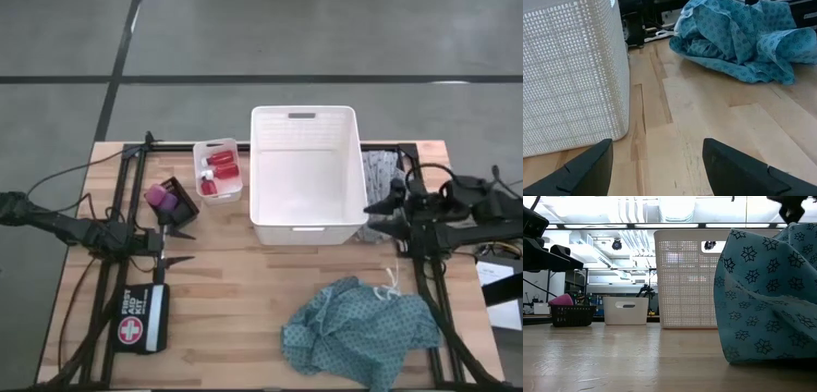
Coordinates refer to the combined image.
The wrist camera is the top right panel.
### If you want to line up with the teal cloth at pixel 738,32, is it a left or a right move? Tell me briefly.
Hmm, right.

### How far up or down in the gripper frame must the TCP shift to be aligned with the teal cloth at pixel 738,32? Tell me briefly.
51 millimeters up in the wrist view.

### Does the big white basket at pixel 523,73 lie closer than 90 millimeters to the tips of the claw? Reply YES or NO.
NO

